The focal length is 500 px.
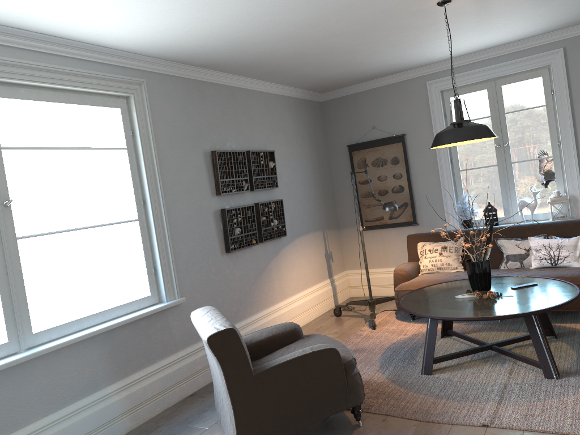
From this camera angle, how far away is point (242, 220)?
4904mm

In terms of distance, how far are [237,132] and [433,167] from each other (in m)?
2.48

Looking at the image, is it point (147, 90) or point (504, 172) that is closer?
point (147, 90)

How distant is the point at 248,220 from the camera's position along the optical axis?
494 centimetres

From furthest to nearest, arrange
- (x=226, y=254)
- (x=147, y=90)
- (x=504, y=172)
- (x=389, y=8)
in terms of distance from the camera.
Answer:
(x=504, y=172), (x=226, y=254), (x=147, y=90), (x=389, y=8)

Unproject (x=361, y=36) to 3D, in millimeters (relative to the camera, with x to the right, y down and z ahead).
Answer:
(616, -1541, 4355)

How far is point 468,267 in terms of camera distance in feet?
12.7

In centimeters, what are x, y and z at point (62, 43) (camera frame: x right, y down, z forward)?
(-154, -115, 339)

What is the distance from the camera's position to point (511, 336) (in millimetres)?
4225

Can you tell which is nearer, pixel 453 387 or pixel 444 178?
pixel 453 387

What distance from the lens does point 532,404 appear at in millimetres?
3010

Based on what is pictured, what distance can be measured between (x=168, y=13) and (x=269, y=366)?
7.50 feet

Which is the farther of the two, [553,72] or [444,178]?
[444,178]

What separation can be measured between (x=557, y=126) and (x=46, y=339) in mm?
5233

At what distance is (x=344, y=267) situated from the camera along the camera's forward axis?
22.3 ft

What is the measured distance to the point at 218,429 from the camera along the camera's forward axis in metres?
3.34

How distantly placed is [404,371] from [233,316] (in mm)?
1662

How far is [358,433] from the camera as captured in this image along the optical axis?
9.86ft

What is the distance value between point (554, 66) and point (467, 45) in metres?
0.96

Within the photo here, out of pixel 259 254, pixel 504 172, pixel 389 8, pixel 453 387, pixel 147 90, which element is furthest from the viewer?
pixel 504 172

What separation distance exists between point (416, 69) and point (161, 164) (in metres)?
3.42

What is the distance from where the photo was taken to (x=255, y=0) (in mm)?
3233

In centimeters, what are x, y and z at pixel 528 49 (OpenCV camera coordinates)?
(257, -177, 540)
